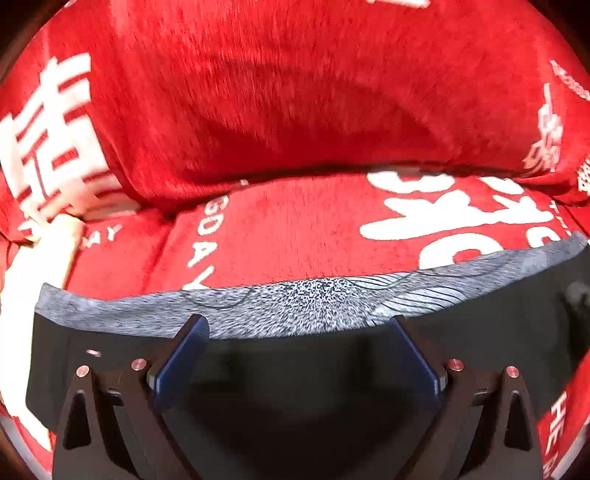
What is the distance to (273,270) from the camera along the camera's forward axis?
196mm

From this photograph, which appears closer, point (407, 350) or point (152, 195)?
point (407, 350)

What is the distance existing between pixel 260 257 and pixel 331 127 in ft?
0.488

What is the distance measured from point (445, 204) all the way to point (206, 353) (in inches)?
11.02

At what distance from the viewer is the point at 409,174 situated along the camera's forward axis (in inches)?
10.24

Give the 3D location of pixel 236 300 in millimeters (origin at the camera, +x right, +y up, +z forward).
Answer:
(-40, -32, 144)

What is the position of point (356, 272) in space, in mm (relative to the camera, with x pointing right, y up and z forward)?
(49, -17, 184)

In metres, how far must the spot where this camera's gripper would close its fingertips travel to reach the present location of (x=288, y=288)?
0.021

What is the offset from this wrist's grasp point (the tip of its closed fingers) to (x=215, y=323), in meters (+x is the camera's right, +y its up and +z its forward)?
(-0.053, -0.012, 0.008)

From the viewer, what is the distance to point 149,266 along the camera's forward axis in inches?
9.48

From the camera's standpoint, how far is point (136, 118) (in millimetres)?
187

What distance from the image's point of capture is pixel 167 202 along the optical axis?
0.264 meters

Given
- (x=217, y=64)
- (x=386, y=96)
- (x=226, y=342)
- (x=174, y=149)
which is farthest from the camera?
(x=174, y=149)

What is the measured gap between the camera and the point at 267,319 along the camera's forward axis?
5.40 inches

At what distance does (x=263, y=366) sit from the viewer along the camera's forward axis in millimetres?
122

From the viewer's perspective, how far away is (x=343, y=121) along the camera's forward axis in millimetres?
200

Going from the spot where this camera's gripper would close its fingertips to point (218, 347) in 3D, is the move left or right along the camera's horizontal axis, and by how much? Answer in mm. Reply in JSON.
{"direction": "left", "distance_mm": 50}

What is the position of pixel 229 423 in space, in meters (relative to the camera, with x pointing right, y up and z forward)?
(-0.040, -0.103, 0.103)

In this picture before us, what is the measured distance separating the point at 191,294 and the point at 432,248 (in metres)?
0.210

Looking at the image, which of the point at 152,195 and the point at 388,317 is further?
the point at 152,195

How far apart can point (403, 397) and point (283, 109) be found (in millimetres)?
252

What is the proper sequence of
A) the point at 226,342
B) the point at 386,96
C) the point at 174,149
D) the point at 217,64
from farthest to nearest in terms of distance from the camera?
1. the point at 174,149
2. the point at 386,96
3. the point at 217,64
4. the point at 226,342

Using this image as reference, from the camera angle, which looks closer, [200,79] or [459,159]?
[200,79]

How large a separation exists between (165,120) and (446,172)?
0.369 m

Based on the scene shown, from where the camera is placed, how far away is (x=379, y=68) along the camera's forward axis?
0.504 feet

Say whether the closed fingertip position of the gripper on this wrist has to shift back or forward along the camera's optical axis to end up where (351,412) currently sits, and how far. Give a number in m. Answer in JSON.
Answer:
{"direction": "back", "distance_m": 0.026}

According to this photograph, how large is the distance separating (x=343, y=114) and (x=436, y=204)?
14.4 centimetres
